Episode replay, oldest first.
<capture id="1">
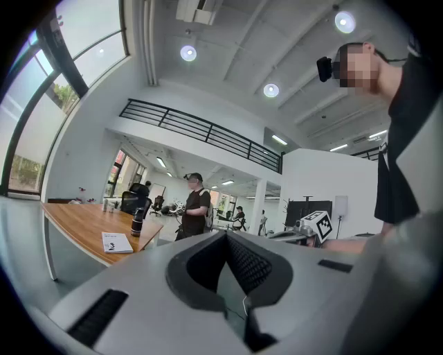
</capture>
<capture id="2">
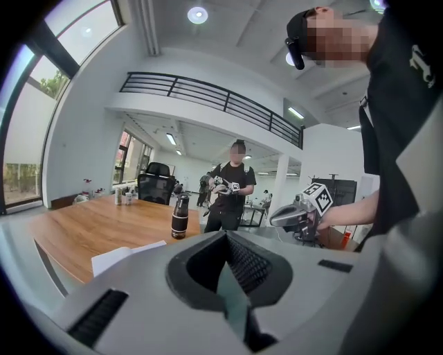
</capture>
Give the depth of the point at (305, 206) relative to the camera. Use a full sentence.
The camera sees the point at (305, 206) at a depth of 0.25 m.

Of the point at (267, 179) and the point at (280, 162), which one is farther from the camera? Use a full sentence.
Between the point at (267, 179) and the point at (280, 162), the one that lies farther from the camera is the point at (267, 179).

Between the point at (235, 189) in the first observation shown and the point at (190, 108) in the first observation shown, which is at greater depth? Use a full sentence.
Of the point at (235, 189) in the first observation shown and the point at (190, 108) in the first observation shown, the more distant from the viewpoint is the point at (235, 189) in the first observation shown.

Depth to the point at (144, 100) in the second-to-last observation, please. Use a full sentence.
The z-distance from the camera to the point at (144, 100) in the second-to-last observation is 2.62 m.

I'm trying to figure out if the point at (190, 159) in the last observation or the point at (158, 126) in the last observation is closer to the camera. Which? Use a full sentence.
Comparing the point at (190, 159) in the last observation with the point at (158, 126) in the last observation, the nearer to the camera is the point at (158, 126) in the last observation.

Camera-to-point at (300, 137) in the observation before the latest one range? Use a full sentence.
The point at (300, 137) in the observation before the latest one is at a depth of 4.89 m.

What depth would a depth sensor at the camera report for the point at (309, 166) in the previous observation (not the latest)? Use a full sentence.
The estimated depth of the point at (309, 166) in the previous observation (not the latest) from the camera is 2.76 m.

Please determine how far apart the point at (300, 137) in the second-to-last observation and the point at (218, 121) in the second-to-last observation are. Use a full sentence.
The real-world distance between the point at (300, 137) in the second-to-last observation and the point at (218, 121) in the second-to-last observation is approximately 4.76 m.

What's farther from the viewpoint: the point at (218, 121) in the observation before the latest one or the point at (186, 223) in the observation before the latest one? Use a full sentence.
Looking at the point at (218, 121) in the observation before the latest one and the point at (186, 223) in the observation before the latest one, the one further back is the point at (218, 121) in the observation before the latest one.

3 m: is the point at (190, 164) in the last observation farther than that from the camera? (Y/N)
Y

